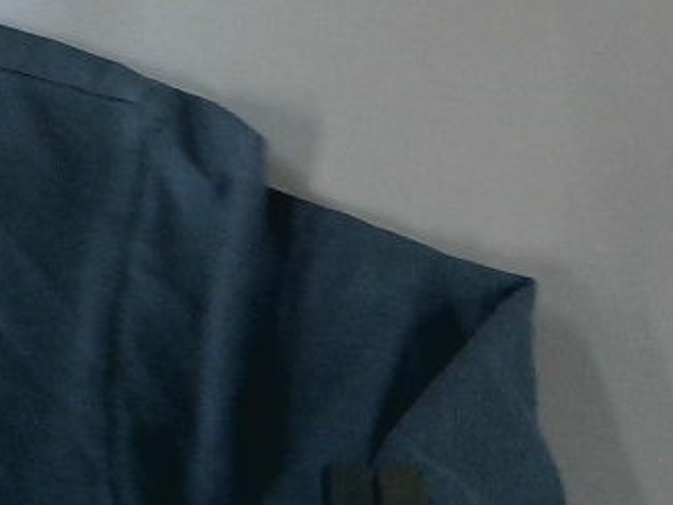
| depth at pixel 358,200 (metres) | 0.233 |
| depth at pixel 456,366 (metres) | 0.195 |
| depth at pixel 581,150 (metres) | 0.222 |
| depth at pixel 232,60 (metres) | 0.253 |
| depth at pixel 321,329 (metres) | 0.225 |
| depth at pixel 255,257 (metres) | 0.235 |
